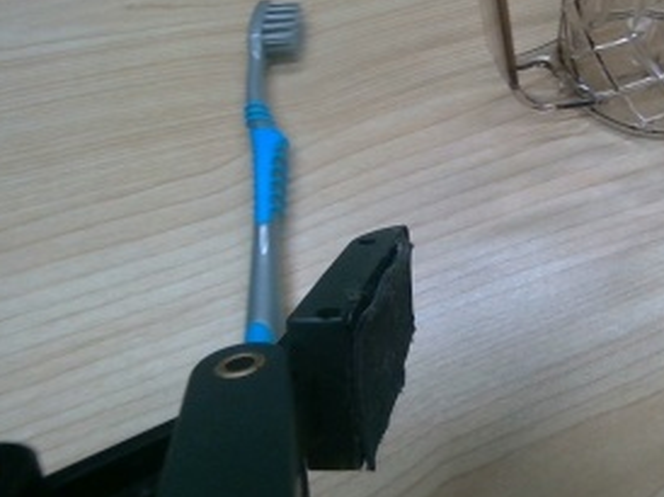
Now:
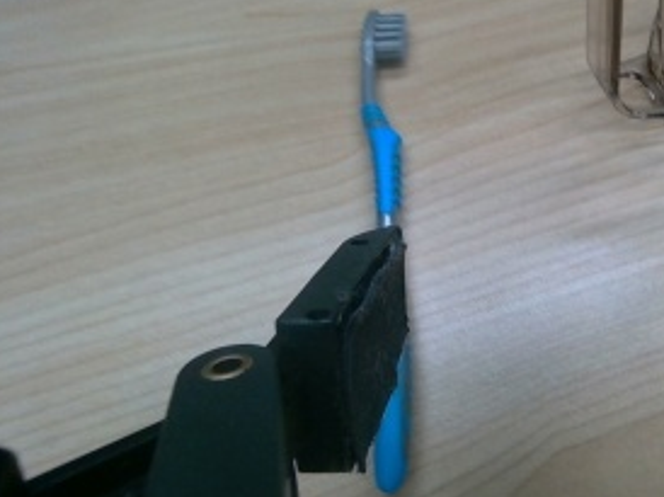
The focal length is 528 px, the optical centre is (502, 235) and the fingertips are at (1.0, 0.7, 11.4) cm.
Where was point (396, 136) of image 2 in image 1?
[281, 138]
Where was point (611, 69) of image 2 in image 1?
[507, 60]
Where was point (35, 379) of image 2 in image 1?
out of view
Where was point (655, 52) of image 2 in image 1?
[563, 39]
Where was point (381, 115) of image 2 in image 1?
[267, 114]
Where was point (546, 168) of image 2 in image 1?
[448, 166]
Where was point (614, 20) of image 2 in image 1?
[499, 11]
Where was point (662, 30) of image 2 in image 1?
[567, 16]
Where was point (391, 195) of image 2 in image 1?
[270, 203]
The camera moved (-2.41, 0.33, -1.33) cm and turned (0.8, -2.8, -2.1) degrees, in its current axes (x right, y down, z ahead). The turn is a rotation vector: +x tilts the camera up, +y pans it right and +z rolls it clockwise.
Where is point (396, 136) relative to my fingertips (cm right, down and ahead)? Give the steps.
Match in image 1: (281, 138)
Lens distortion: small
Without the rotation = (281, 138) rotated by (-0.8, 2.8, 2.1) degrees = (315, 140)
Parallax in x = 315 − 396 = -81 px
Pixels from centre = 315 − 502 = -187 px
Depth = (focal length × move right − pixels from centre × move ahead) ÷ parallax = (528 × (-2.41) − (-187) × (-1.33)) ÷ (-81) = (-1272.48 − 248.71) ÷ (-81) = -1521.19 ÷ (-81) = 18.8 cm
Right of the camera = (x − centre x) × depth ÷ focal length = (396 − 502) × 18.8 ÷ 528 = -3.8 cm
Down from the camera = (y − centre y) × depth ÷ focal length = (136 − 235) × 18.8 ÷ 528 = -3.5 cm
Offset = (right, down, depth) − fingertips = (-3.8, -3.5, 18.8) − (1.0, 0.7, 11.4) = (-4.8, -4.2, 7.4) cm
Between the fingers? no
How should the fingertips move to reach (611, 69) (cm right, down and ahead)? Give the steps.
Match in image 1: (507, 60)
Lens distortion: small
Without the rotation = (507, 60) rotated by (-0.8, 2.8, 2.1) degrees = (539, 69)
Parallax in x = 539 − 611 = -72 px
Pixels from centre = 539 − 502 = 37 px
Depth = (focal length × move right − pixels from centre × move ahead) ÷ parallax = (528 × (-2.41) − 37 × (-1.33)) ÷ (-72) = (-1272.48 − (-49.21)) ÷ (-72) = -1223.27 ÷ (-72) = 17.0 cm
Right of the camera = (x − centre x) × depth ÷ focal length = (611 − 502) × 17.0 ÷ 528 = 3.5 cm
Down from the camera = (y − centre y) × depth ÷ focal length = (69 − 235) × 17.0 ÷ 528 = -5.3 cm
Offset = (right, down, depth) − fingertips = (3.5, -5.3, 17.0) − (1.0, 0.7, 11.4) = (2.5, -6.0, 5.6) cm
Between the fingers? no
